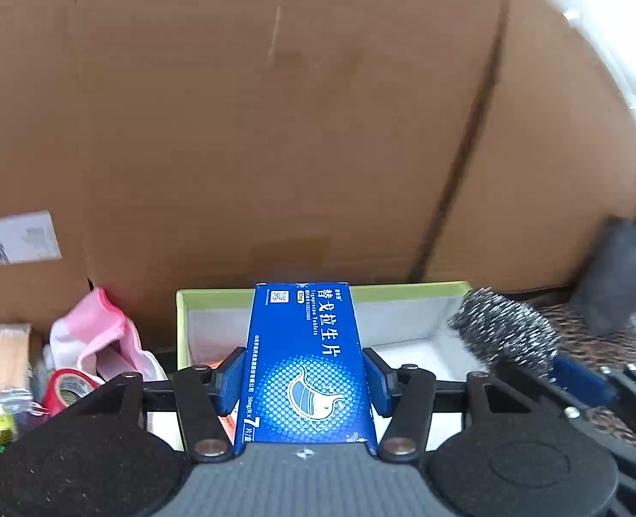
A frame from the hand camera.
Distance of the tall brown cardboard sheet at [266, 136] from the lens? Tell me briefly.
The tall brown cardboard sheet at [266, 136] lies at roughly 21.2 cm from the camera.
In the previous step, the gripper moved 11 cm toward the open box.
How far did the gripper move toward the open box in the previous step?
The gripper moved 11 cm toward the open box.
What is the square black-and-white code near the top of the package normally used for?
Scanning with a phone or reader
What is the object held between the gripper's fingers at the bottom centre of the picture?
A blue box with Chinese writing
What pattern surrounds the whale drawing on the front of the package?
A round pattern of light blue dots surrounds it.
